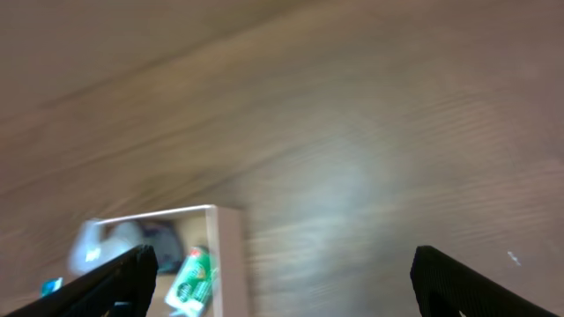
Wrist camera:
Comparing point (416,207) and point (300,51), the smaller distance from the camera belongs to point (416,207).
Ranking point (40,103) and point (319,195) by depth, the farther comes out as point (40,103).
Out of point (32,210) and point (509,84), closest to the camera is point (509,84).
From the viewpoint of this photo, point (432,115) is 0.424m away.
